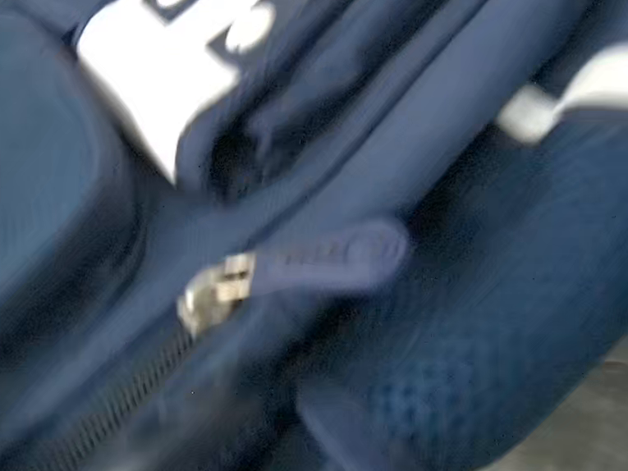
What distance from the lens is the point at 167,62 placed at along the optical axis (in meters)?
0.17

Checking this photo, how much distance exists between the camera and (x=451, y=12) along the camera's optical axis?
134 millimetres

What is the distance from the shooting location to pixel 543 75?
0.397ft

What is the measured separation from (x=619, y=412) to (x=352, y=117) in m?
0.11

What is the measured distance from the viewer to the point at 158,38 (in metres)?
0.18

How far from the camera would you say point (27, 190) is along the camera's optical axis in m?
0.16

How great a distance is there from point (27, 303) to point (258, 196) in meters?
0.06

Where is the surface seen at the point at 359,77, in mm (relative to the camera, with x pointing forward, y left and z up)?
(137, -12, 37)

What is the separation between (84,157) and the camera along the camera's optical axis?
0.15 metres

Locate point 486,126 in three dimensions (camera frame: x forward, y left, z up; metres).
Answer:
(0.120, -0.039, 0.022)

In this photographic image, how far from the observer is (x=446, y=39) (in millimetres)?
131

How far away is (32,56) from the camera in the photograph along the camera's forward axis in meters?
0.20

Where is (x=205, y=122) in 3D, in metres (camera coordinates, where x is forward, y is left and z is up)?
(0.140, 0.026, 0.026)

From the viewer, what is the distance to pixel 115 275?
0.492 ft
